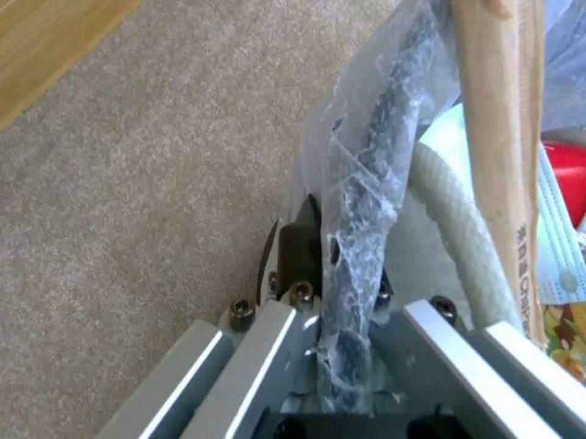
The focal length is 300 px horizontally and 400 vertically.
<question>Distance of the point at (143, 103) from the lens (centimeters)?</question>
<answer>About 39.3 cm</answer>
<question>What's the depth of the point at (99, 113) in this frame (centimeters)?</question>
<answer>About 37.8 cm</answer>
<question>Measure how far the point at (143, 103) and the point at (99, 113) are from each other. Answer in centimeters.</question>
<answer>About 5.2 cm</answer>
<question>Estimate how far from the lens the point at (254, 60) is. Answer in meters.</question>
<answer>About 0.442 m</answer>
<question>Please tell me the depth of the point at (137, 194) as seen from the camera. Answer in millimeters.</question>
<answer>About 363 mm</answer>
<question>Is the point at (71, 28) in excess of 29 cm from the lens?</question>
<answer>Yep</answer>
